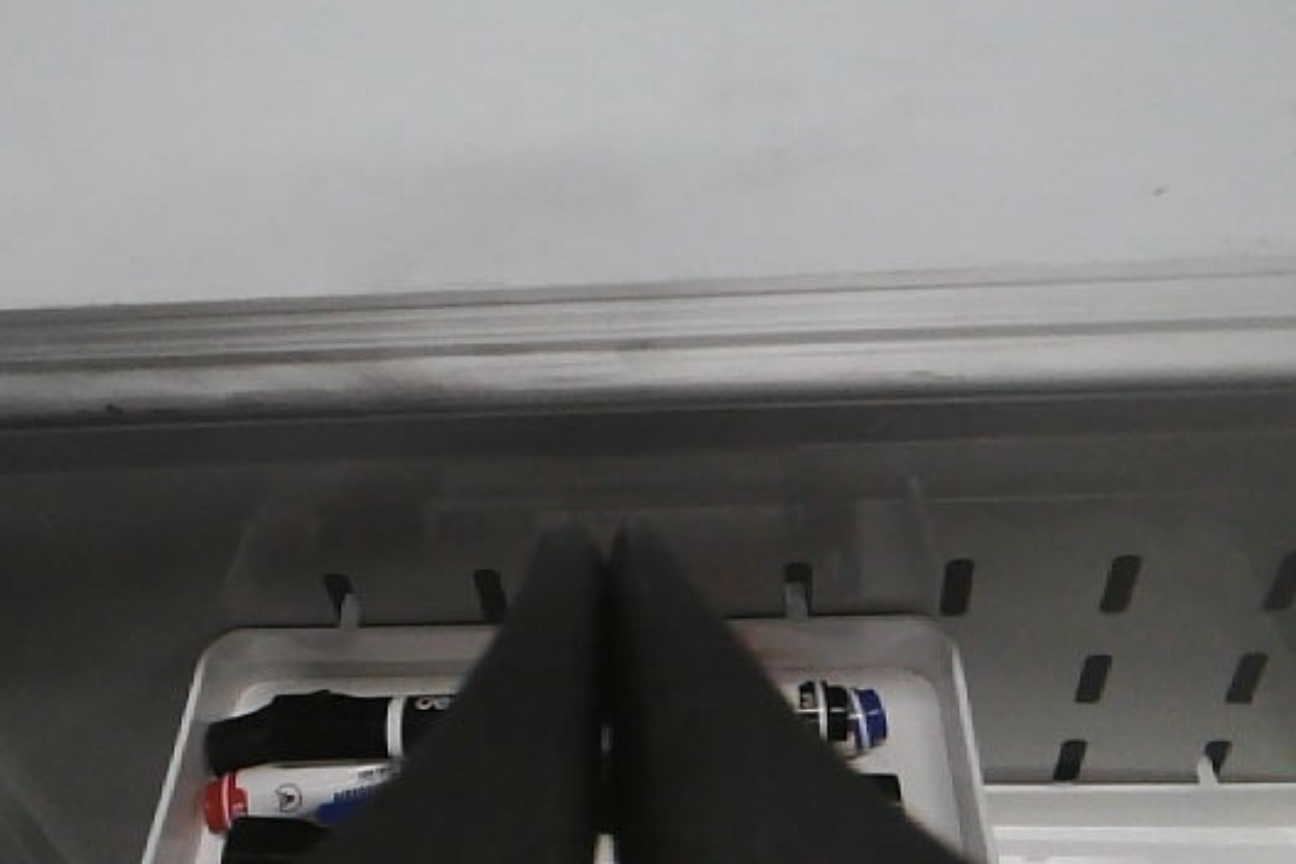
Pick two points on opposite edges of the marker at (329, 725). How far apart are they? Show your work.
Physical span ≈ 1.7 cm
Edge pixels: (326, 690), (332, 758)
Span in the image = √((332 − 326)² + (758 − 690)²) = 68 px
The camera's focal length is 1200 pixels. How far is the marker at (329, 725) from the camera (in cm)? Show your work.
Depth = focal length × physical span ÷ span in the image = 1200 × 1.7 ÷ 68 = 30.0 cm
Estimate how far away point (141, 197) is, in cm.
20.9
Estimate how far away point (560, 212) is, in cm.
20.2
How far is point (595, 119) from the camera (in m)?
0.201
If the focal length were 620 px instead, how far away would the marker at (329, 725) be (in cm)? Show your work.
Depth = focal length × physical span ÷ span in the image = 620 × 1.7 ÷ 68 = 15.5 cm
